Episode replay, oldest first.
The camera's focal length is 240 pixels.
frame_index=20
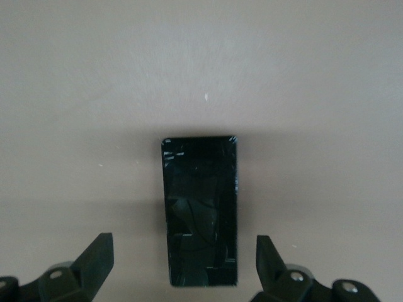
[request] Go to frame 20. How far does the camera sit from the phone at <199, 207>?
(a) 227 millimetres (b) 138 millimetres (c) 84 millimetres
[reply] a
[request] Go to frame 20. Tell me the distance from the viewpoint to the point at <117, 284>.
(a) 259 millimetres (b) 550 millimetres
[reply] a
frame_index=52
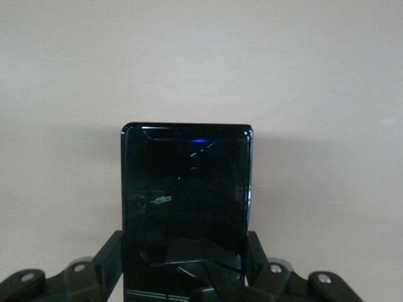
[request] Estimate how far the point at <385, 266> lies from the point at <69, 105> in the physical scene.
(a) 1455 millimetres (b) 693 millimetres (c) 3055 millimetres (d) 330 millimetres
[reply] d
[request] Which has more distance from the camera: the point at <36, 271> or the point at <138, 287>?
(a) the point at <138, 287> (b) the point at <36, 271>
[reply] a
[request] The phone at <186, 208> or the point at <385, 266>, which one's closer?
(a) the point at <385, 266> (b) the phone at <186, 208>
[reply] b
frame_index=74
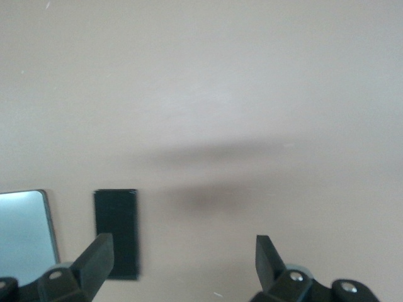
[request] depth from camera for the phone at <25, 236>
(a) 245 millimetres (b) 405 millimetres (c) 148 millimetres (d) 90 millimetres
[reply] b
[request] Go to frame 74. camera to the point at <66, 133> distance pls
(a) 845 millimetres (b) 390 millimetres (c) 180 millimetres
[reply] b
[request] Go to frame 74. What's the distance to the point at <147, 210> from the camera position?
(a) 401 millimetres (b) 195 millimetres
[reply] a
